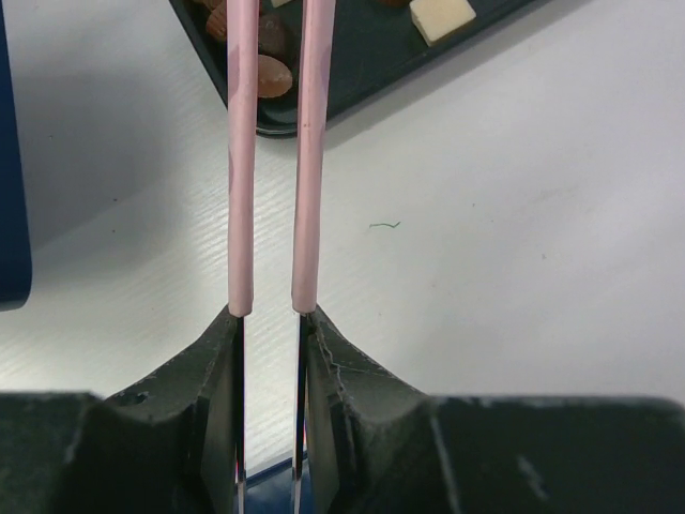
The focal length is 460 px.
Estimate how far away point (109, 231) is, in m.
0.30
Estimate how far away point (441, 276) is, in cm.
25.3
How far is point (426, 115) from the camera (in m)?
0.27
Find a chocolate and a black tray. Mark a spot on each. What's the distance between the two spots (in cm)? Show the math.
Chocolate: pixel (274, 75), depth ≈ 26.8 cm
Black tray: pixel (381, 50), depth ≈ 27.5 cm
Difference across the image ≈ 6.6 cm
Depth difference = 27.5 - 26.8 = 0.7 cm
Distance = √(difference across the image² + depth difference²) = √(6.6² + 0.7²) = 6.6 cm
